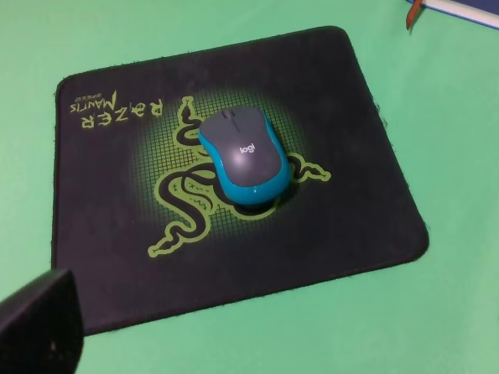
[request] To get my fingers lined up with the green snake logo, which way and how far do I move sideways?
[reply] 65 mm to the left
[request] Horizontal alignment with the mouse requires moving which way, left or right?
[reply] left
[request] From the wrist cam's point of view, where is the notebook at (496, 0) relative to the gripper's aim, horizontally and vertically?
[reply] 199 mm to the right, 40 mm up
